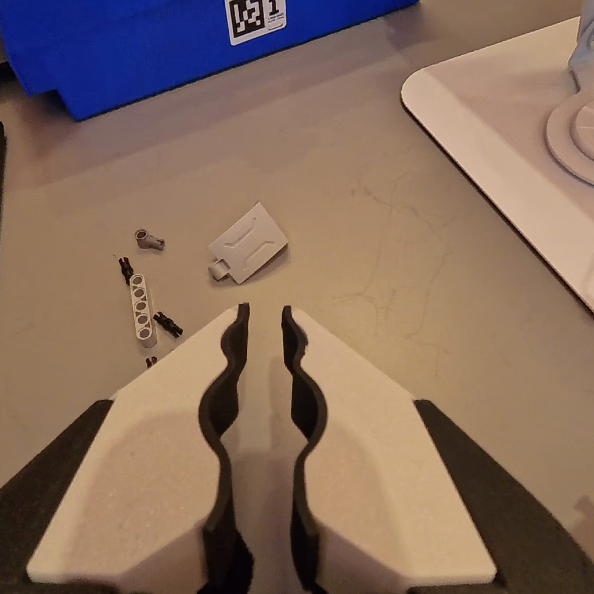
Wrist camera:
Looking at this photo, is pixel (533, 22) or pixel (113, 43) farther from where the picture was taken? -> pixel (533, 22)
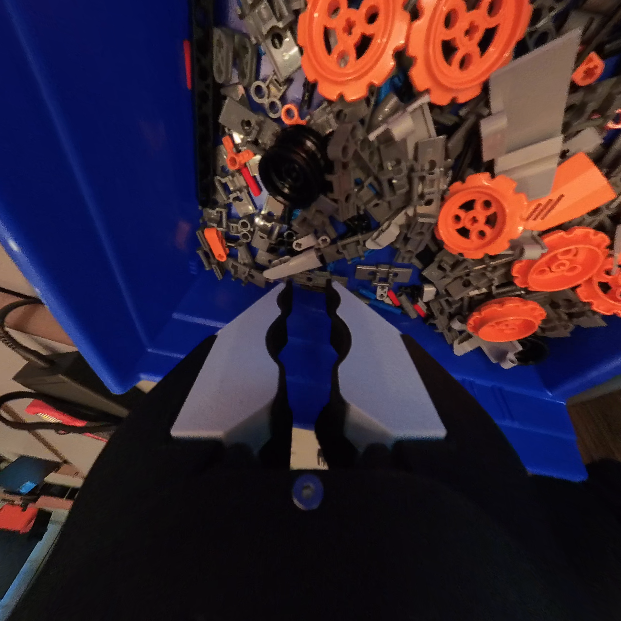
Looking at this photo, is pixel (204, 391) or pixel (311, 465) farther from where the picture was taken? -> pixel (311, 465)
